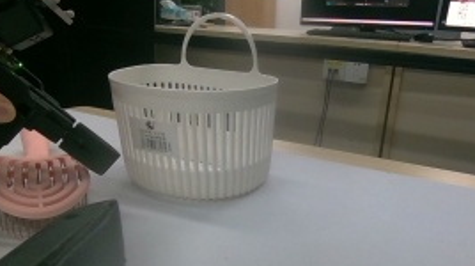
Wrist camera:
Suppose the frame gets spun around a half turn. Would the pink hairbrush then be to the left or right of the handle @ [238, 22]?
right
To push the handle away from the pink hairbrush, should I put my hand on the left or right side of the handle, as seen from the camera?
left
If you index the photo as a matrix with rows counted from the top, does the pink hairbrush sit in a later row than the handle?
yes
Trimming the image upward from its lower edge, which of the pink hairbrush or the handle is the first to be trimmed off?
the pink hairbrush
